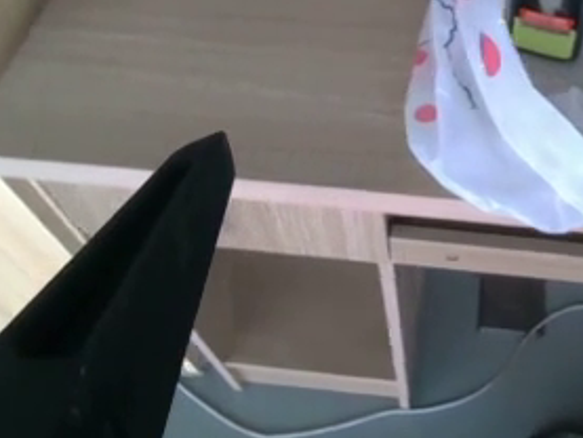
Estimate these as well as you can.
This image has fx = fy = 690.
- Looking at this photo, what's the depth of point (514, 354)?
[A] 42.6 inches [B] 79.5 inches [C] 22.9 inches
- A
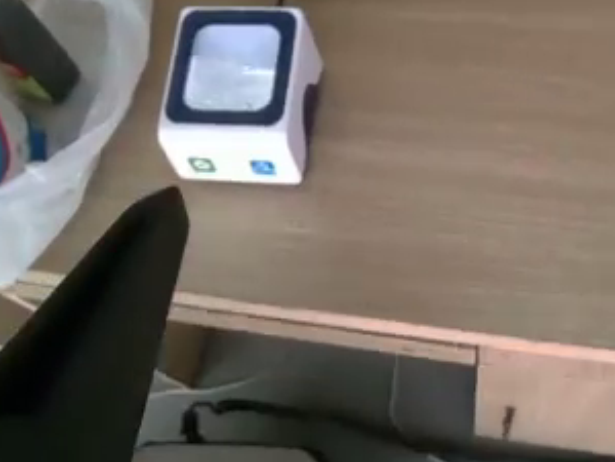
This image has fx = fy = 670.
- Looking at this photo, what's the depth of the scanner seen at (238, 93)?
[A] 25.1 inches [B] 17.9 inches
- B
